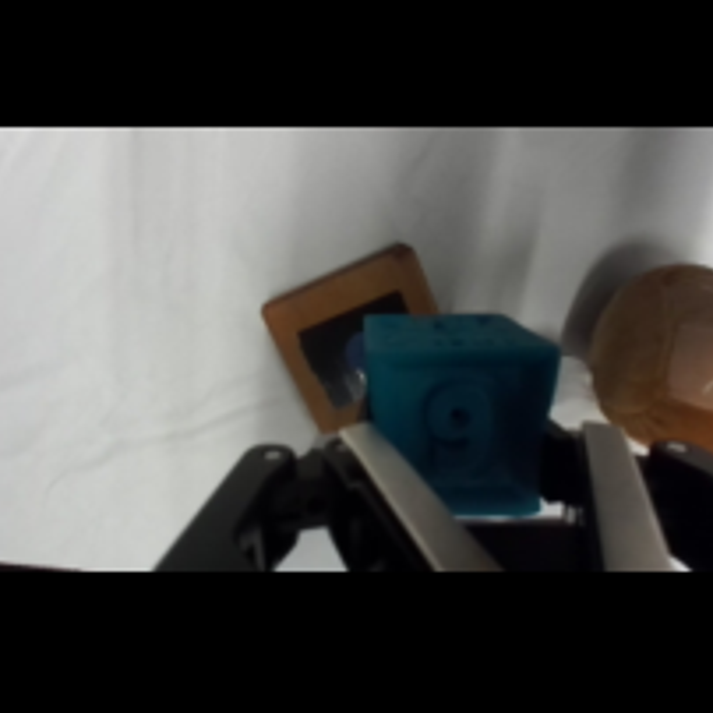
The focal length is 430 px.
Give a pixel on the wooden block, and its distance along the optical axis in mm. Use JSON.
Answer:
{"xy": [340, 333], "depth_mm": 231}

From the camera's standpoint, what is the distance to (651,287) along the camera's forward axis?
213 millimetres

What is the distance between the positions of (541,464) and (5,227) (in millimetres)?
314

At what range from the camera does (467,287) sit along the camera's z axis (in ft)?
0.85

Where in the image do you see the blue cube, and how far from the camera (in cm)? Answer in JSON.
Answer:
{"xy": [457, 404], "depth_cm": 12.4}

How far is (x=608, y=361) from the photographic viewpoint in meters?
0.22

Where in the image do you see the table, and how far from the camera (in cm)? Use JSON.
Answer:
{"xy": [121, 308], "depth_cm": 26.6}

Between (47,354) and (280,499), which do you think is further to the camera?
(47,354)

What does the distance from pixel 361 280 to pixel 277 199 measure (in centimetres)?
7.7

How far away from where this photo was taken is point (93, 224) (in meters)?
0.25

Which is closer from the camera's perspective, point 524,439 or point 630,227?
point 524,439

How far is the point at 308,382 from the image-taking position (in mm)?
239

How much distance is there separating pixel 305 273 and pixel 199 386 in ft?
0.33

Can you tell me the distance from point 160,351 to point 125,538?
144 millimetres

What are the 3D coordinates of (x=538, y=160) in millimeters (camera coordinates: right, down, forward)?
(103, -112, 242)

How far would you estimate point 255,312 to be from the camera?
0.872 feet

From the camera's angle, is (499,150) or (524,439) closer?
(524,439)

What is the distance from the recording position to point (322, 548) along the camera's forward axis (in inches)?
12.03

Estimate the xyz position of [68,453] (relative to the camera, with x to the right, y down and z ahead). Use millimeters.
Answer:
(-195, 66, 291)

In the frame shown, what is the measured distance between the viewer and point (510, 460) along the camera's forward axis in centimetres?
12.9
